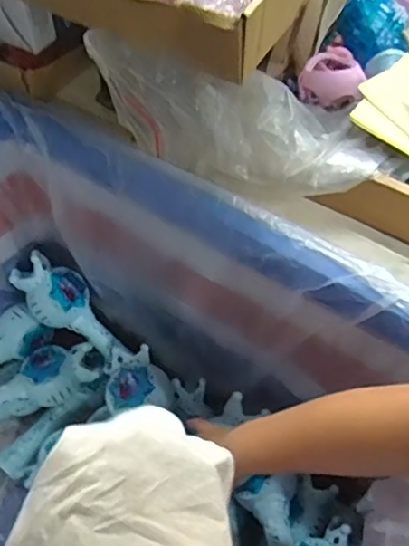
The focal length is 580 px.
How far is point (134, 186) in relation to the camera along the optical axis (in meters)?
0.562

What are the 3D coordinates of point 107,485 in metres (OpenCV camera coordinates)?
(-0.050, 0.109, 0.290)

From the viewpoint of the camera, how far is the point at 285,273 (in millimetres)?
509

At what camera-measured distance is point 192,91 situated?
0.488 m

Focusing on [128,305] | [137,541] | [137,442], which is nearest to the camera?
[137,541]

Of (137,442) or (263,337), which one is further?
(263,337)

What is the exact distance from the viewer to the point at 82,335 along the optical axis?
789mm

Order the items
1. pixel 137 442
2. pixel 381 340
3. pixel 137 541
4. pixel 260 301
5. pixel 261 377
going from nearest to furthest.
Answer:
pixel 137 541 < pixel 137 442 < pixel 381 340 < pixel 260 301 < pixel 261 377

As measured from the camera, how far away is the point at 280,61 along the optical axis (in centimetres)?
60.5

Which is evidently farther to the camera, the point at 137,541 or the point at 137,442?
the point at 137,442

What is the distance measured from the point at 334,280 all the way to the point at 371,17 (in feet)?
1.106

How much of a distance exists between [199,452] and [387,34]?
517mm

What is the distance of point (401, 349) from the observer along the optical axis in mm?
484

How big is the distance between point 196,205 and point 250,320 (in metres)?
0.141

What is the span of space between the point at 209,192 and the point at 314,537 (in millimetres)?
401

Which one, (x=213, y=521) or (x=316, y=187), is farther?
(x=316, y=187)

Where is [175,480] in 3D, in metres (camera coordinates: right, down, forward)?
(-0.015, 0.111, 0.304)

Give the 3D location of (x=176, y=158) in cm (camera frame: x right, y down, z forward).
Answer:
(-2.6, -10.7, 55.3)

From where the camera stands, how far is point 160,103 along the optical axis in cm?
50.7

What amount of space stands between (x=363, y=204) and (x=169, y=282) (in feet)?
0.755

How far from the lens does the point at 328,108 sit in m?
0.623

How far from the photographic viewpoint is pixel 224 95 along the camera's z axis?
49.1cm

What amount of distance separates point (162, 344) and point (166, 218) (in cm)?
26.0
